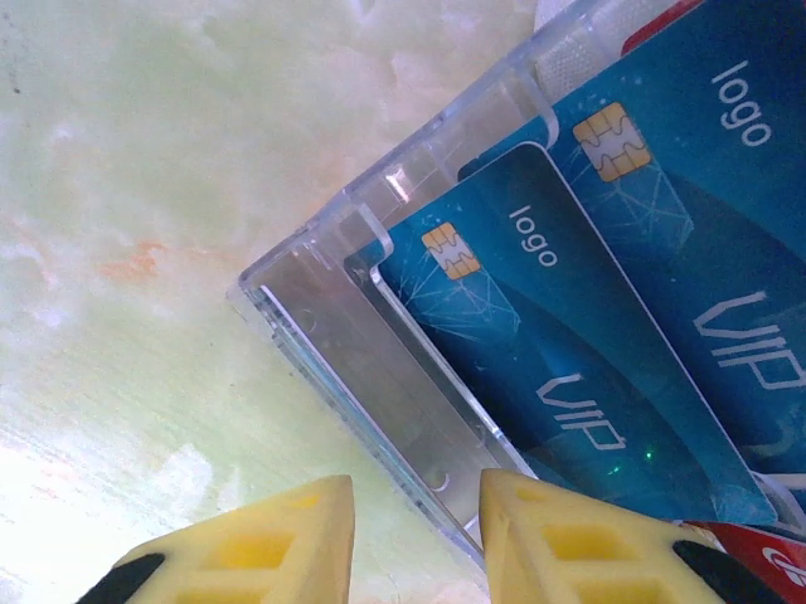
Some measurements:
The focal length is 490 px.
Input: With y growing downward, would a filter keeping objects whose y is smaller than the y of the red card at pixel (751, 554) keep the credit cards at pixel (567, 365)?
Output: Yes.
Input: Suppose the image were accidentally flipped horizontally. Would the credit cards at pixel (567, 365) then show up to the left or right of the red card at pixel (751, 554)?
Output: Right.
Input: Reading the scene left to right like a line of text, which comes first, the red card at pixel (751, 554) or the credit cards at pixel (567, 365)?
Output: The credit cards.
